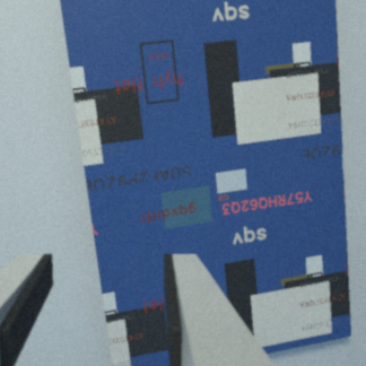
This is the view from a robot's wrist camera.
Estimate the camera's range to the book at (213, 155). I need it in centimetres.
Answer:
around 20.4 cm
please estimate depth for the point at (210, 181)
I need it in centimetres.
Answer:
around 20.6 cm
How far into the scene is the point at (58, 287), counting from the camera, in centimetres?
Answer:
around 21.1 cm
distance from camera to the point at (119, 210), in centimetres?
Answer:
around 20.0 cm
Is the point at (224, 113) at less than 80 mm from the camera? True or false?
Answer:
false
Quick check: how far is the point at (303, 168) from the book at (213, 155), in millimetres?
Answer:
around 48 mm
